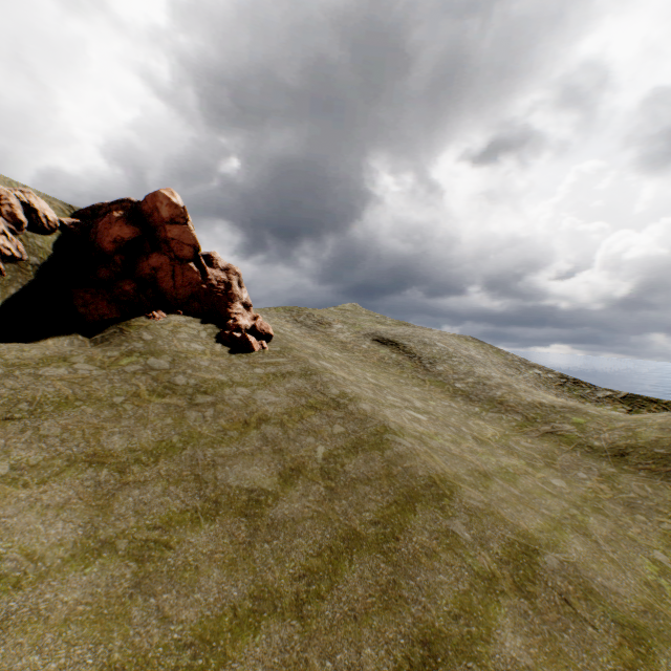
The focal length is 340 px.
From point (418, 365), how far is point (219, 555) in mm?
29671

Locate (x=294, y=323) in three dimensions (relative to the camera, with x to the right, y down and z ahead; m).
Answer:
(-5.62, -1.64, 45.56)

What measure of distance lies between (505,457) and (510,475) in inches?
102

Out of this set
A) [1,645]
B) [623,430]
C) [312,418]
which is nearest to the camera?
[1,645]

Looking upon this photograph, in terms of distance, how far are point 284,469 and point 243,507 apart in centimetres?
216

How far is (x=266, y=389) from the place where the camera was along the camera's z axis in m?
17.1

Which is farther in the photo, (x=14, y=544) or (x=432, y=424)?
(x=432, y=424)

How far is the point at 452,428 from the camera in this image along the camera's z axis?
21.5 m

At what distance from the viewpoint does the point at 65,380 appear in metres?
13.8

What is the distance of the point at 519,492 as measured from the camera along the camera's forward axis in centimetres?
1570

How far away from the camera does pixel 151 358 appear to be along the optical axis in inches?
663

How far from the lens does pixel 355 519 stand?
11188 millimetres

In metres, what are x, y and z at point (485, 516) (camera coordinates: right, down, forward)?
(5.57, 6.69, 12.41)

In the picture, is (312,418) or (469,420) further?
(469,420)

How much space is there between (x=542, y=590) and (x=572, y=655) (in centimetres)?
159

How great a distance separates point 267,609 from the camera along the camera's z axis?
841cm

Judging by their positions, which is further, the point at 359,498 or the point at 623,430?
the point at 623,430

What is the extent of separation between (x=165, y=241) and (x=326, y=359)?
13.2 metres

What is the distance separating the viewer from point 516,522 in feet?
41.8

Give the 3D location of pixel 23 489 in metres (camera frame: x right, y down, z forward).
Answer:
(-8.69, 4.28, 9.34)

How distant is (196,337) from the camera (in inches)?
811

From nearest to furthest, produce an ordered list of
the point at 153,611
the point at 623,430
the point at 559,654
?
the point at 153,611 < the point at 559,654 < the point at 623,430

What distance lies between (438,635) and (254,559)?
5.14 meters
